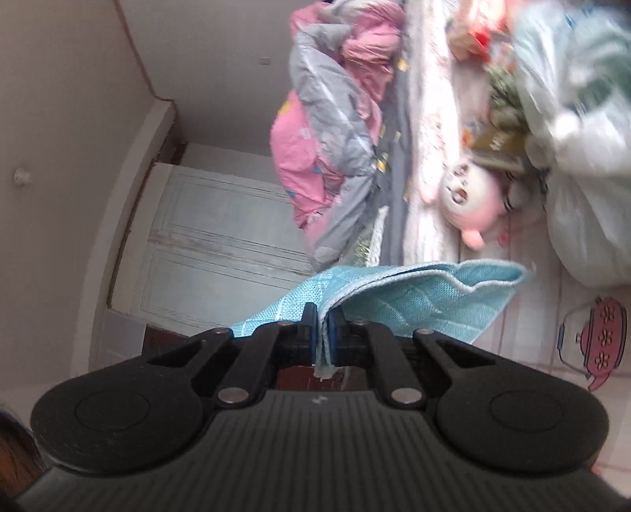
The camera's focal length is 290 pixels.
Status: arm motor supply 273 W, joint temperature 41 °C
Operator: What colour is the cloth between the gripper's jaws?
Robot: The cloth is light blue.
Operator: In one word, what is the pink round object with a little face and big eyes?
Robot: Toy
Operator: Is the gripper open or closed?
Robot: Nearly closed, pinching a cloth
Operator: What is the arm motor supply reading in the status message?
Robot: The arm motor supply reading is 273 W.
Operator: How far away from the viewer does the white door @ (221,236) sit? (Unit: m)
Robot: 2.85 meters.
